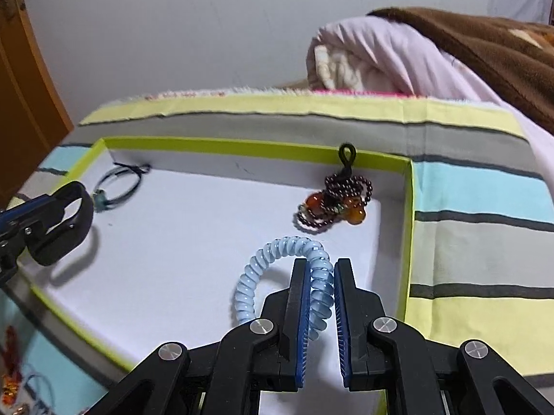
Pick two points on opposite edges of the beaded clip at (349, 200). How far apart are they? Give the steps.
Physical size ≈ 2.9 cm
Endpoints: (324, 182), (364, 210)
Size in the image = √((364 - 324)² + (210 - 182)²) = 49 px
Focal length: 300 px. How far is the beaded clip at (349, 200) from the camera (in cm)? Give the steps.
Distance from the camera = focal length × physical size / size in the image = 300 × 2.9 / 49 = 17.8 cm
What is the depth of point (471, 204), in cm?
17.5
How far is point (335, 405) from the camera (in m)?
0.107
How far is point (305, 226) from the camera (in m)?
0.179
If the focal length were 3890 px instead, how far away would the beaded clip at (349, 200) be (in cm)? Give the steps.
Distance from the camera = focal length × physical size / size in the image = 3890 × 2.9 / 49 = 230.2 cm
